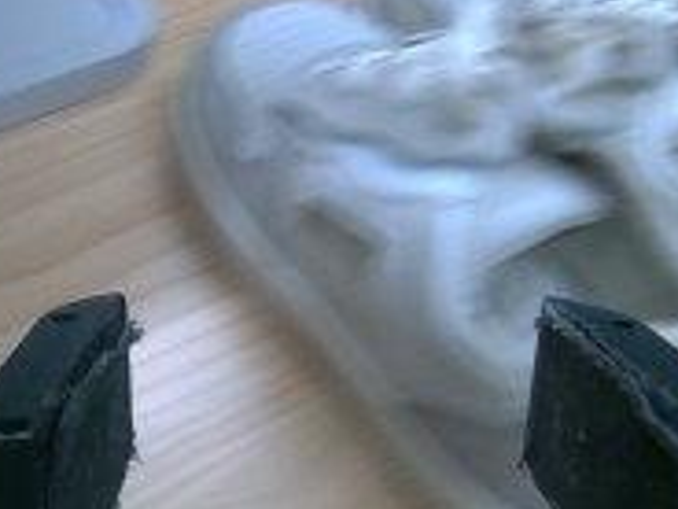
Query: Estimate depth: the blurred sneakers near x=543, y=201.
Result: Relative to the camera, the blurred sneakers near x=543, y=201 sits at a depth of 0.165 m.
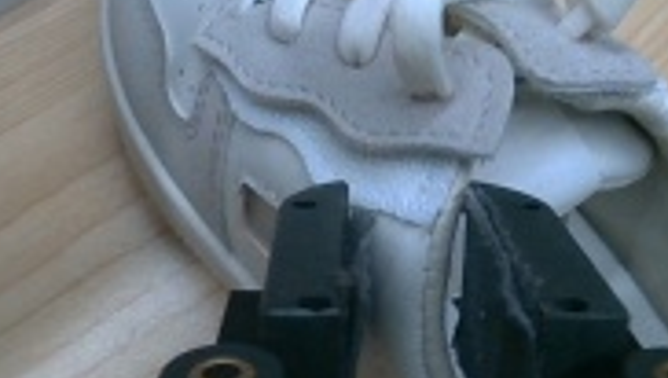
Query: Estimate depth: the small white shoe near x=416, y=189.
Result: Relative to the camera, the small white shoe near x=416, y=189 sits at a depth of 0.091 m.
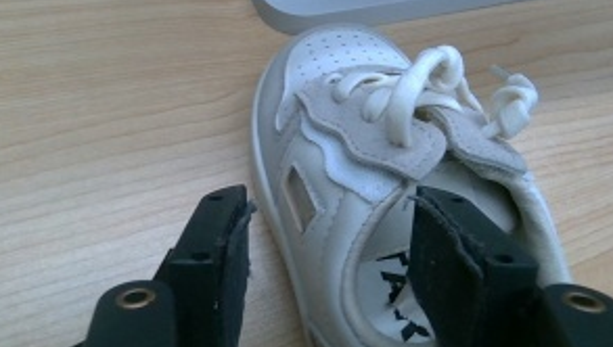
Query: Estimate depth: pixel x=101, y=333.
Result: Relative to the camera, pixel x=101, y=333 sits at a depth of 0.059 m.
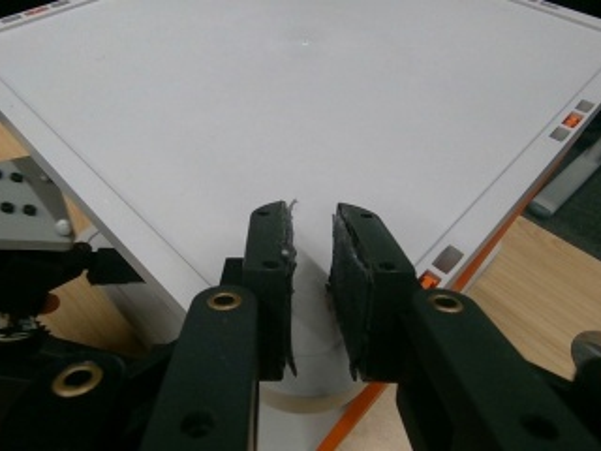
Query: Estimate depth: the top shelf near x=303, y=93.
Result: Relative to the camera, the top shelf near x=303, y=93 sits at a depth of 0.199 m.
